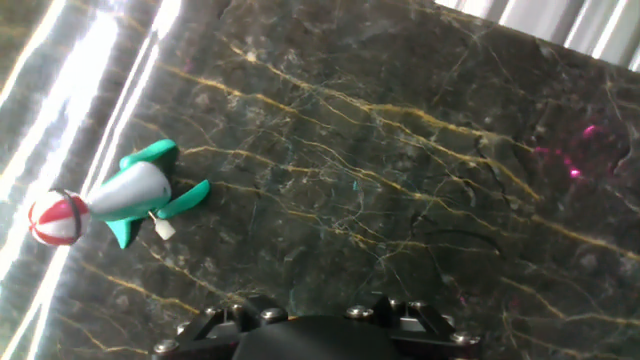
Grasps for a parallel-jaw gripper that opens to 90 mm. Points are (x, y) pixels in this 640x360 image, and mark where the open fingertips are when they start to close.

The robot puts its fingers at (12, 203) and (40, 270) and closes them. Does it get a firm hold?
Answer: No

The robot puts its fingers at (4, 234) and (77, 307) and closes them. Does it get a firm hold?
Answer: No

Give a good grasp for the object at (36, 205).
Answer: [[82, 168], [93, 256]]

